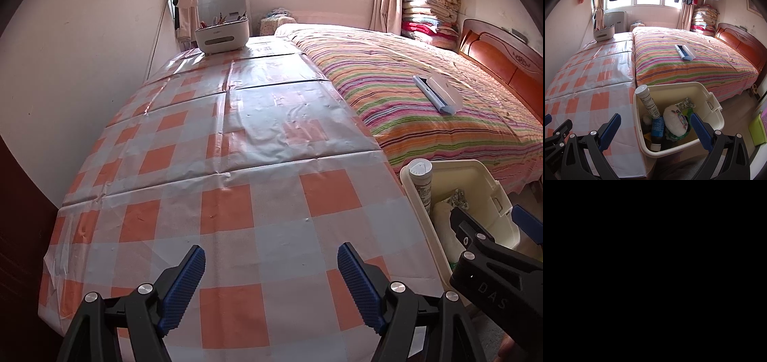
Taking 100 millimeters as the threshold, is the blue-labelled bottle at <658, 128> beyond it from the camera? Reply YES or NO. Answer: YES
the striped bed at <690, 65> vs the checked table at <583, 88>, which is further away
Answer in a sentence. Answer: Checking the striped bed at <690, 65> against the checked table at <583, 88>, the farther from the camera turns out to be the striped bed.
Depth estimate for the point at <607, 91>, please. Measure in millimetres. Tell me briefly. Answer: The point at <607, 91> is at a depth of 221 millimeters.
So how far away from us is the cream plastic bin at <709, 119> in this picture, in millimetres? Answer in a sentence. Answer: Relative to the camera, the cream plastic bin at <709, 119> sits at a depth of 221 millimeters.
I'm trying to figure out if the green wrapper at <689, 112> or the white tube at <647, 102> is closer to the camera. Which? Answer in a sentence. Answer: Depth-wise, of the green wrapper at <689, 112> and the white tube at <647, 102>, the nearer is the white tube.
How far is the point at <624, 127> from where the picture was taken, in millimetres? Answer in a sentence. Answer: The point at <624, 127> has a depth from the camera of 159 millimeters.
